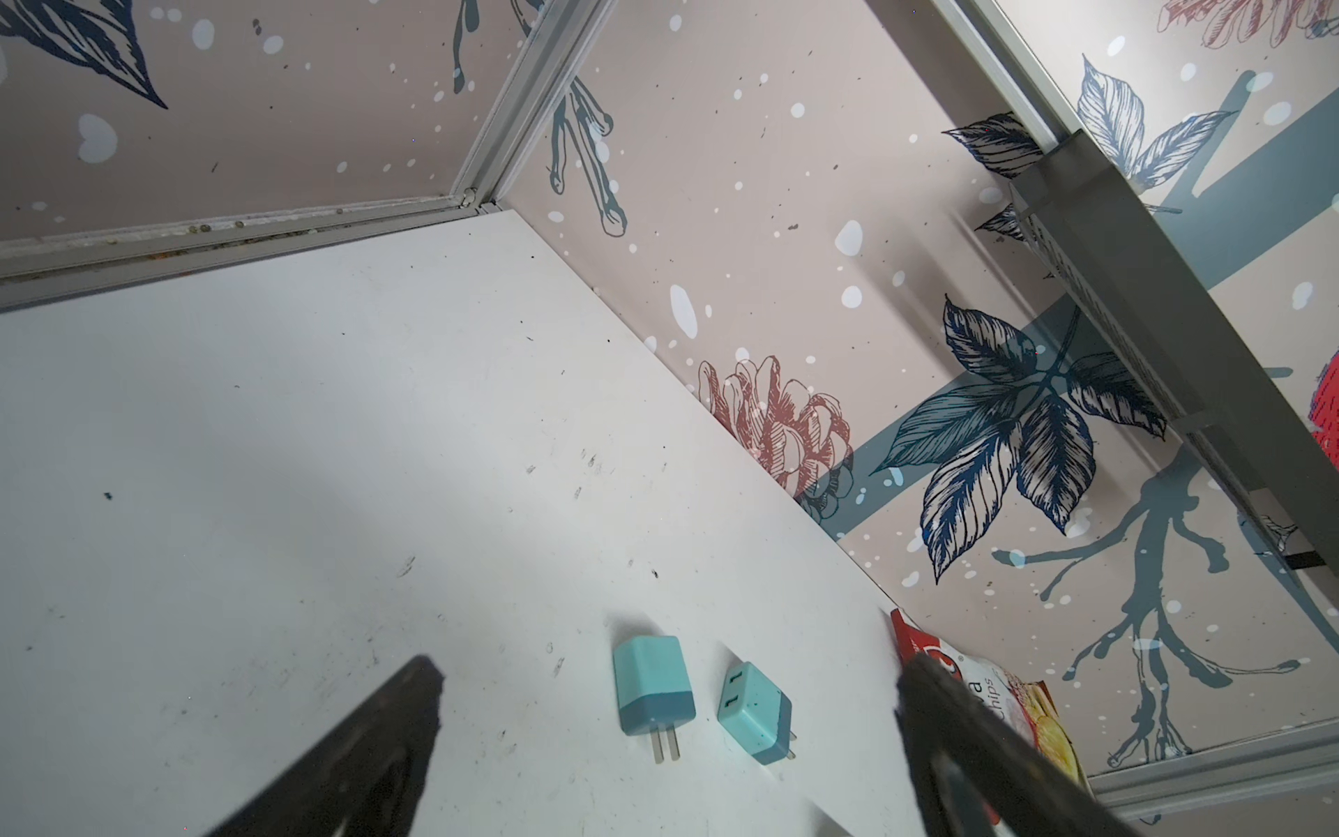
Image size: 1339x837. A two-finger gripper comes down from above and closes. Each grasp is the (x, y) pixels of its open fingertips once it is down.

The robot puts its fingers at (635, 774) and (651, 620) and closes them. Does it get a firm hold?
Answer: Yes

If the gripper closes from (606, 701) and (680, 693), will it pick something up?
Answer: Yes

